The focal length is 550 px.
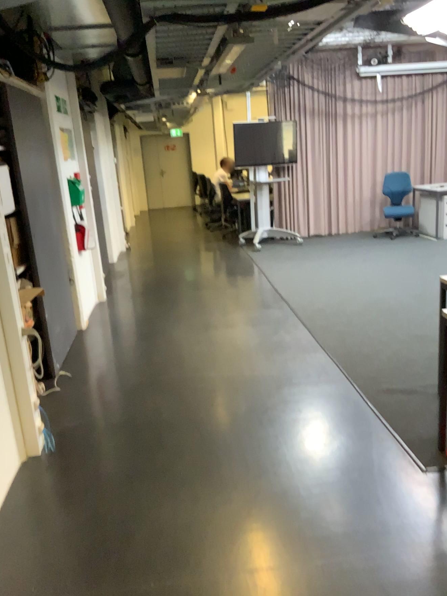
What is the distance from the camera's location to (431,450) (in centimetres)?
279

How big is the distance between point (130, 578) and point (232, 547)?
1.36 feet

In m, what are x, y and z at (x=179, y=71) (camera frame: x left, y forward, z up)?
(0.31, 3.84, 1.59)

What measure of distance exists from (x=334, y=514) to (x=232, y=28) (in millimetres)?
2170

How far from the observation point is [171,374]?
4.00 m

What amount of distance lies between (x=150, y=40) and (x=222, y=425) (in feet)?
7.00

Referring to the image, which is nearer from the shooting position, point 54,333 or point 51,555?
point 51,555

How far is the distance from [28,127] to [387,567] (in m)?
3.67

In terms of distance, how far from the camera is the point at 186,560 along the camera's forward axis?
2.16 meters

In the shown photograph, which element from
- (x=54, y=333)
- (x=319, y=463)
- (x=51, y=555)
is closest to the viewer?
(x=51, y=555)

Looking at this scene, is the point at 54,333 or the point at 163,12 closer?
the point at 163,12

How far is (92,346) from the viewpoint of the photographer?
468 cm

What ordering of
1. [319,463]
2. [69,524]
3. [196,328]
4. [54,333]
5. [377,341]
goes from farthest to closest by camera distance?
[196,328] → [377,341] → [54,333] → [319,463] → [69,524]

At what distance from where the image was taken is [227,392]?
3.65 meters

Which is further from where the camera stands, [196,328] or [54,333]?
[196,328]

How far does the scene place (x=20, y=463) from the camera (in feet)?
9.46

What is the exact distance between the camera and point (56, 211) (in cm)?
436

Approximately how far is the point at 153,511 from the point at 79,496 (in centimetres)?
40

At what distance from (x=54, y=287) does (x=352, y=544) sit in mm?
2826

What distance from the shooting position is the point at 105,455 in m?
2.97

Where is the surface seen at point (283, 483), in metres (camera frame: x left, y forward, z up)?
(-0.29, 2.61, -0.89)

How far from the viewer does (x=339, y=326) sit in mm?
4766

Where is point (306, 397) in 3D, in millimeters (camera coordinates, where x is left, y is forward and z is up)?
(-530, 3490, -635)
